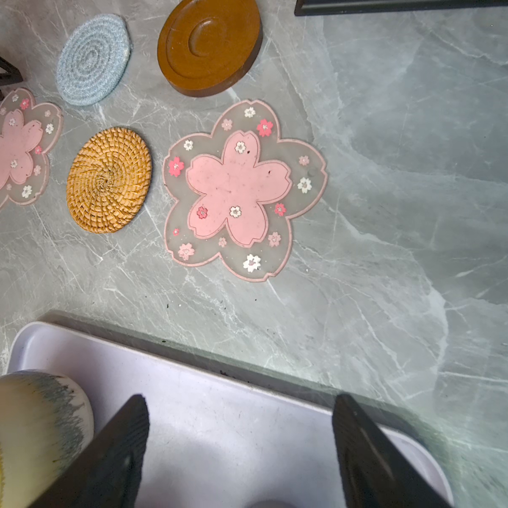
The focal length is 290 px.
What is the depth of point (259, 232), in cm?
24.4
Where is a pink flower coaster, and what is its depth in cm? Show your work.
Position in the image: (245, 180)
Opposite edges: (196, 266), (275, 115)
Apparent size = √((275 − 196)² + (266 − 115)²) = 170 px
Physical size ≈ 14.5 cm
Depth = focal length × physical size / apparent size = 290 × 14.5 / 170 = 24.7 cm
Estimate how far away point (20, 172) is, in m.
0.342
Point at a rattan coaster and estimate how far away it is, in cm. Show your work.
Position in the image: (109, 175)
Opposite edges: (92, 231), (126, 129)
Apparent size = √((126 − 92)² + (231 − 129)²) = 108 px
Physical size ≈ 10.6 cm
Depth = focal length × physical size / apparent size = 290 × 10.6 / 108 = 28.5 cm
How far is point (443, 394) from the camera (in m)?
0.189
